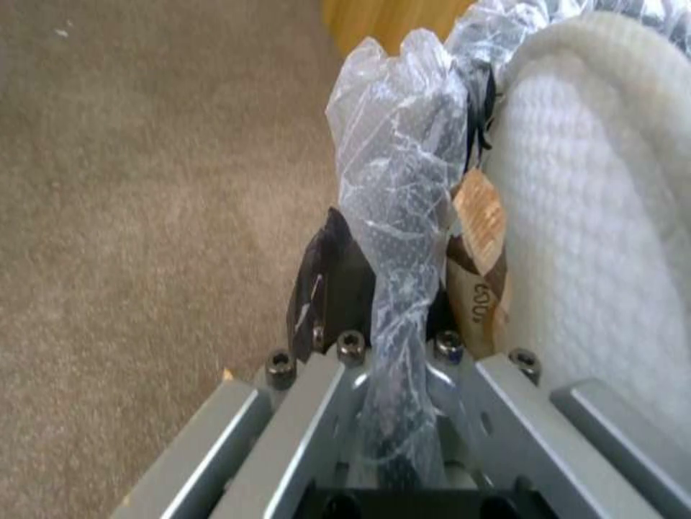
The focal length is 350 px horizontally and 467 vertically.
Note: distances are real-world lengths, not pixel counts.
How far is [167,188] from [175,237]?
5.9 centimetres

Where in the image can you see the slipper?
(591, 217)

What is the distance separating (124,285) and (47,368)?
85 millimetres

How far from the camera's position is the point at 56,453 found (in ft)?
0.935

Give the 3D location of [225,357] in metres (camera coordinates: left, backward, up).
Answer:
(0.127, -0.372, -0.075)

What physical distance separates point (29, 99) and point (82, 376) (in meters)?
0.288

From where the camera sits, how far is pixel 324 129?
0.623m

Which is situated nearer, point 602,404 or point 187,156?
point 602,404

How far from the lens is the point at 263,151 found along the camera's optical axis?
0.538 metres

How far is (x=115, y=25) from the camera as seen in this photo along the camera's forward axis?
0.534 m

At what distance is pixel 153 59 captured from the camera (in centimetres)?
53.4

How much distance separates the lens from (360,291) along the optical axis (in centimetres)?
11.4

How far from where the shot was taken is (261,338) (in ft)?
1.304

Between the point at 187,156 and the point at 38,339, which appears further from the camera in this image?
the point at 187,156

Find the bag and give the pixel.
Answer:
[396,181]

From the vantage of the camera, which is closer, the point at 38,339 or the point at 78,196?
the point at 38,339

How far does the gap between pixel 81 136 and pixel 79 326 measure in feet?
0.653

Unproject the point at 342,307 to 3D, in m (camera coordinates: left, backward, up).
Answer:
(0.001, -0.113, -0.011)

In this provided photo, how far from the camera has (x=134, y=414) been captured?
1.041ft
